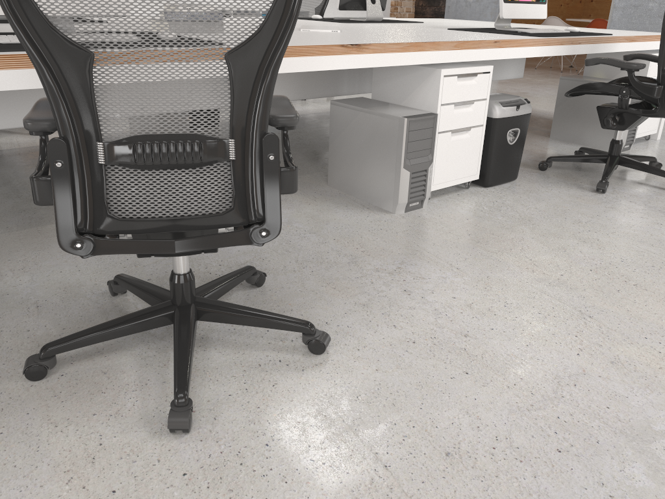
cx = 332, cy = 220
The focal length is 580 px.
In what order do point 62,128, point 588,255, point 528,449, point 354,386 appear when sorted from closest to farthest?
point 62,128
point 528,449
point 354,386
point 588,255

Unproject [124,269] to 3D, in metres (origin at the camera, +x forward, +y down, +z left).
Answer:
(2.08, 0.18, 0.75)

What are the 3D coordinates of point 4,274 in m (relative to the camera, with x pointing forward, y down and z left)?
(2.01, 0.19, 1.14)

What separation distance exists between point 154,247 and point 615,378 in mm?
1253

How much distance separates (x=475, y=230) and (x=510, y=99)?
0.92 m

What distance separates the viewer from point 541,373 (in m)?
1.57

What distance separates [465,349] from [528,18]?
273 centimetres

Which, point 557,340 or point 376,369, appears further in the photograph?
point 557,340

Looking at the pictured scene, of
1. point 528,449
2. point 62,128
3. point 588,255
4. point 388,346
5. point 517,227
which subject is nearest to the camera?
point 62,128

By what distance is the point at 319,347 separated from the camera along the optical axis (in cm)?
160

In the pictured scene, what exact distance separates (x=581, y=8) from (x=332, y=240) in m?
11.8

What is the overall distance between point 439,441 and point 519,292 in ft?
2.75

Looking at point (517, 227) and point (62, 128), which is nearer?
point (62, 128)

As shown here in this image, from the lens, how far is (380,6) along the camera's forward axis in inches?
173

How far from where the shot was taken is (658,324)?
6.02ft

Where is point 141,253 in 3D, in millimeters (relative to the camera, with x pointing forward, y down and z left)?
(1224, 70, 406)

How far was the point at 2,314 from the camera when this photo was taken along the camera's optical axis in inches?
69.5

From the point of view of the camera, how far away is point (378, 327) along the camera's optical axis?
1.77 m

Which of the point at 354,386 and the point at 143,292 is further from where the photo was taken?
the point at 143,292

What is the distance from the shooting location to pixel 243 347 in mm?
1639

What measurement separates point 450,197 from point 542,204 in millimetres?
457

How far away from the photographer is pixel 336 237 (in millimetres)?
2413

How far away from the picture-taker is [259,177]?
130 cm
